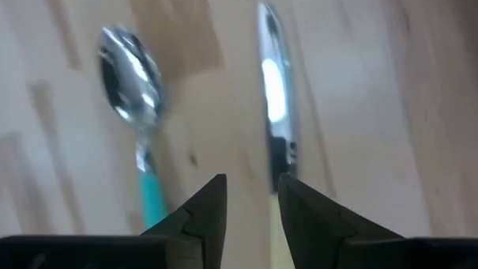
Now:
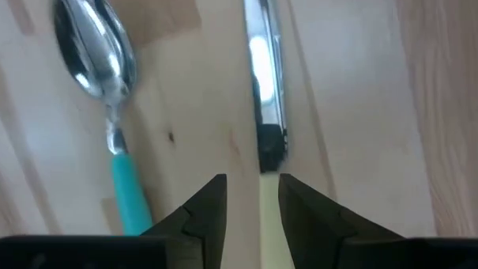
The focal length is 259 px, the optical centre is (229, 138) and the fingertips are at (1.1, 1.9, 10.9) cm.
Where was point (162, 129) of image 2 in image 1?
[186, 153]
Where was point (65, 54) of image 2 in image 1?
[106, 85]
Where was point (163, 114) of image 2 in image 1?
[187, 140]
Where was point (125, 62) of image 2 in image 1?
[155, 93]
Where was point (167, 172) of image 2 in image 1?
[188, 191]
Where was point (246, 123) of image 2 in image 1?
[259, 146]
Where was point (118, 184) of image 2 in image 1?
[144, 199]
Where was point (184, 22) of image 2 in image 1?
[208, 62]
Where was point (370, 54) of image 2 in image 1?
[369, 88]
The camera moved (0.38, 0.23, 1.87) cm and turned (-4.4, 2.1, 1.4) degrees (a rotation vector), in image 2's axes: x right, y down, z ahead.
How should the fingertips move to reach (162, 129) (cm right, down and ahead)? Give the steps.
In image 1: (186, 153)
Lens distortion: small
Corrected for the turn = (186, 153) rotated by (4.4, -2.1, -1.4) degrees = (176, 134)
Disparity in x = 176 - 162 = 14 px
Pixels from centre = 176 - 229 = -53 px
Depth = (focal length * move right - pixels from centre * move ahead) / disparity = (259 * 0.38 - (-53) * 1.87) / 14 = (98.42 - (-99.11)) / 14 = 197.53 / 14 = 14.1 cm
Right of the camera = (x - centre x) * depth / focal length = (162 - 229) * 14.1 / 259 = -3.6 cm
Down from the camera = (y - centre y) * depth / focal length = (129 - 138) * 14.1 / 259 = -0.5 cm
Offset = (right, down, depth) - fingertips = (-3.6, -0.5, 14.1) - (1.1, 1.9, 10.9) = (-4.7, -2.4, 3.2) cm
Is that point where the fingertips would close? no
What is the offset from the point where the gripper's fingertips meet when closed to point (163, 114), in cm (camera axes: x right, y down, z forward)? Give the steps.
In image 1: (187, 140)
Lens distortion: small
Corrected for the turn = (187, 140) rotated by (4.4, -2.1, -1.4) degrees = (177, 121)
Disparity in x = 177 - 163 = 14 px
Pixels from centre = 177 - 229 = -52 px
Depth = (focal length * move right - pixels from centre * move ahead) / disparity = (259 * 0.38 - (-52) * 1.87) / 14 = (98.42 - (-97.24)) / 14 = 195.66 / 14 = 14.0 cm
Right of the camera = (x - centre x) * depth / focal length = (163 - 229) * 14.0 / 259 = -3.6 cm
Down from the camera = (y - centre y) * depth / focal length = (114 - 138) * 14.0 / 259 = -1.3 cm
Offset = (right, down, depth) - fingertips = (-3.6, -1.3, 14.0) - (1.1, 1.9, 10.9) = (-4.7, -3.2, 3.1) cm
Is that point where the fingertips would close? no
